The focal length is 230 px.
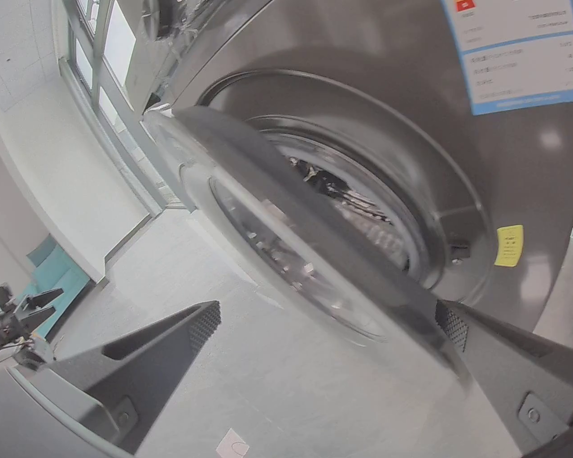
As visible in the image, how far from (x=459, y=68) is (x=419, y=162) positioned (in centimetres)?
7.3

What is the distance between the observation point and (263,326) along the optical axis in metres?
0.90

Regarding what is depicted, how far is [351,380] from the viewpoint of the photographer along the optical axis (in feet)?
1.90

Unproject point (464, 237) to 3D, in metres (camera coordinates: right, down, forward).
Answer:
(0.153, 0.013, 0.169)

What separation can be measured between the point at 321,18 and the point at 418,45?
61 millimetres

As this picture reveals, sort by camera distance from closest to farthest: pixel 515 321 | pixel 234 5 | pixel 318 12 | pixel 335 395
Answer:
pixel 318 12, pixel 234 5, pixel 515 321, pixel 335 395

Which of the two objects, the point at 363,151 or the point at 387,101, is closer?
the point at 387,101

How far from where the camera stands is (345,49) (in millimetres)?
111

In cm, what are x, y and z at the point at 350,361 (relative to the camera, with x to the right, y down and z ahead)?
(16.8, 38.7, 62.0)

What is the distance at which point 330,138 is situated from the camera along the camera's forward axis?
0.18 m

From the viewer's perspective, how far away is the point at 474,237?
16.1 centimetres

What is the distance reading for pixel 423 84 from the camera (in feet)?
0.33

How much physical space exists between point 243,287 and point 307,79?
3.631ft

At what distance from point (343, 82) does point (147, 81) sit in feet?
1.00

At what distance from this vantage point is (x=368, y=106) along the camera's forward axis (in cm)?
13.4

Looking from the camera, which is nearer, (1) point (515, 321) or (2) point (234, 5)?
(2) point (234, 5)

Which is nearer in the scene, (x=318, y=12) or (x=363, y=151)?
(x=318, y=12)

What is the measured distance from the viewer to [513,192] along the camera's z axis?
109 millimetres

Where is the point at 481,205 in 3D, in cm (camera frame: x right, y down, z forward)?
(14.2, -1.2, 13.4)

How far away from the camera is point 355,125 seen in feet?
0.51

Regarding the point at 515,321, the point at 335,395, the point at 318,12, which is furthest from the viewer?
the point at 335,395

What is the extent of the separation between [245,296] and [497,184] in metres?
1.09

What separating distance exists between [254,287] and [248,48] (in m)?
1.05
